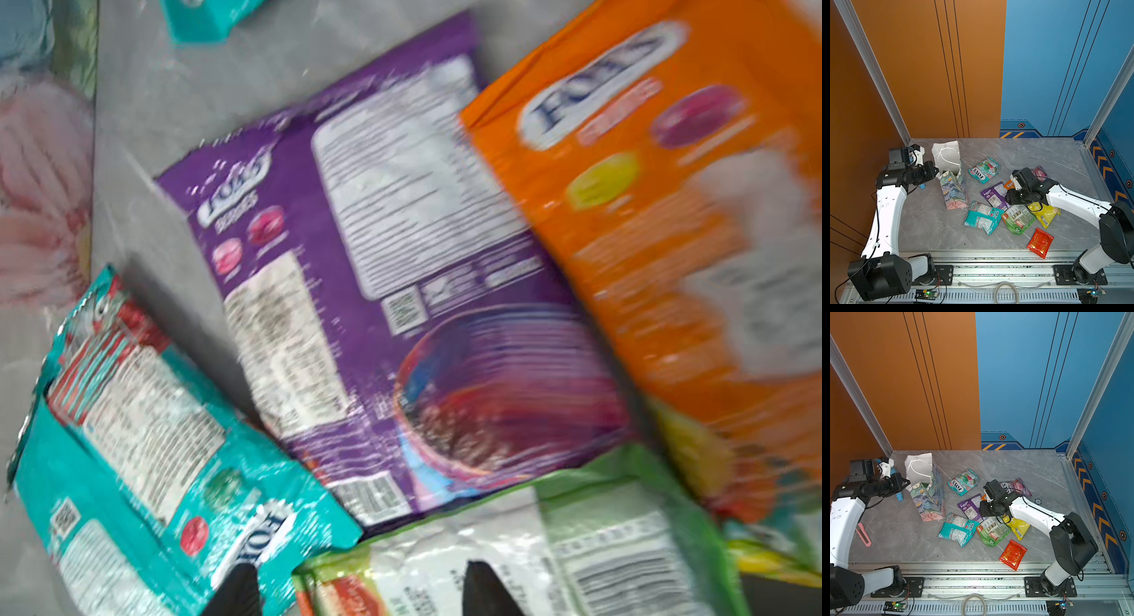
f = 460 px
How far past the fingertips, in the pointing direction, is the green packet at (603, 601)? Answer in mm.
23 mm
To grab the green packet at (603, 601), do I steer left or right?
Right
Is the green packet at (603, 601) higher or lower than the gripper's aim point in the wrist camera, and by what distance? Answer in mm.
Down 40 mm
